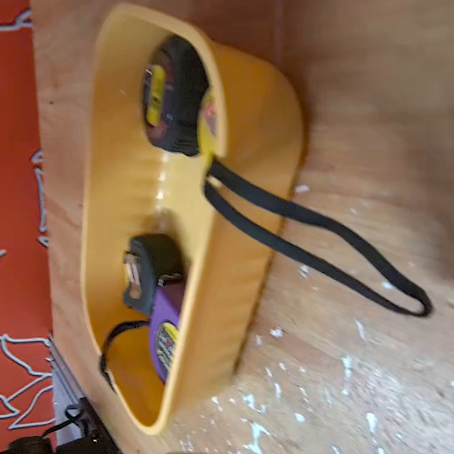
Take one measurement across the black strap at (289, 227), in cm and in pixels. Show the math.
Actual span: about 10.8 cm
Opposite edges: (203, 183), (430, 300)
Apparent span = sqrt((430 - 203)^2 + (300 - 183)^2) = 255 px
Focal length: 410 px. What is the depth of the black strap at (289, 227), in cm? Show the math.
Depth = focal length * actual span / apparent span = 410 * 10.8 / 255 = 17.4 cm
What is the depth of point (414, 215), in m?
0.18
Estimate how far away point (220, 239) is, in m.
0.20
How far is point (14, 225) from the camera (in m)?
0.74
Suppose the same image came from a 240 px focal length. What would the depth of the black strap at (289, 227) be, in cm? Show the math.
Depth = focal length * actual span / apparent span = 240 * 10.8 / 255 = 10.2 cm
